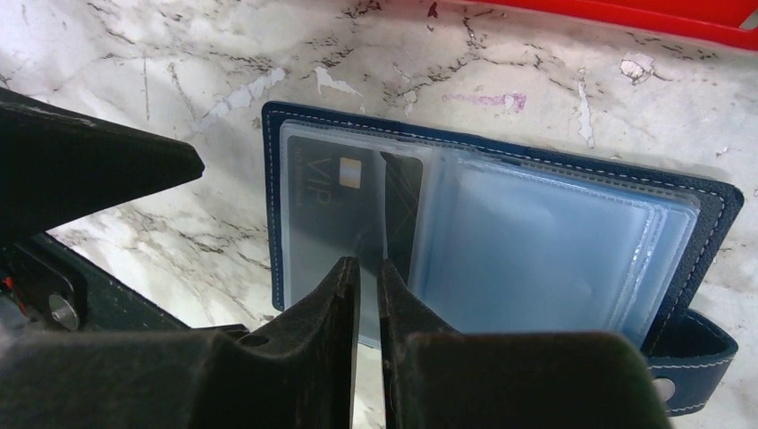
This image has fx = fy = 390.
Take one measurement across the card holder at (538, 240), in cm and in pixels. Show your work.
True span ≈ 15.7 cm
Opposite edges: (267, 203), (702, 277)
Apparent span = √((702 − 267)² + (277 − 203)²) = 441 px
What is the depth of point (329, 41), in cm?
13.9
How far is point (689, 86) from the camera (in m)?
0.105
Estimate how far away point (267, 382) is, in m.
0.047
